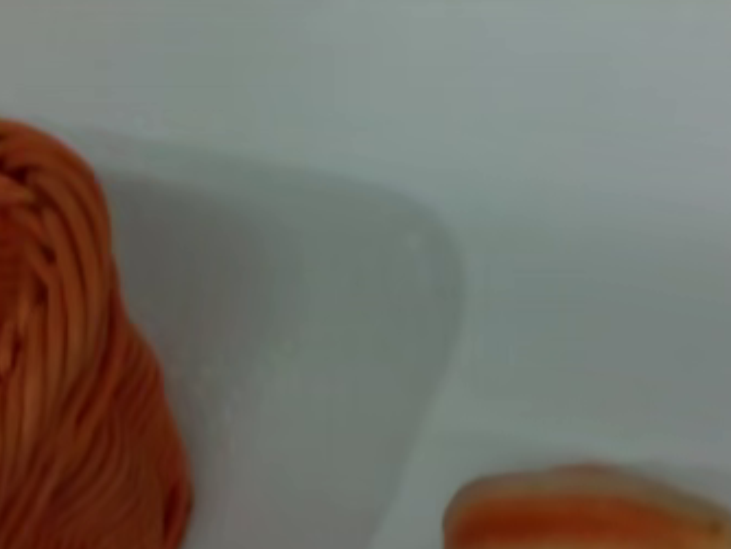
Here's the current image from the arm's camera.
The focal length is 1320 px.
Estimate how far from the lens the spot at (252, 112) is. Answer in m. Round it. Return JSON.
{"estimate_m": 0.45}
Camera-to-spot at (548, 351) range, in m? Round it. Return JSON.
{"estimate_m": 0.37}
Depth to the spot at (642, 33), please. Answer in m. Round it. Return JSON.
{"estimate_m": 0.40}
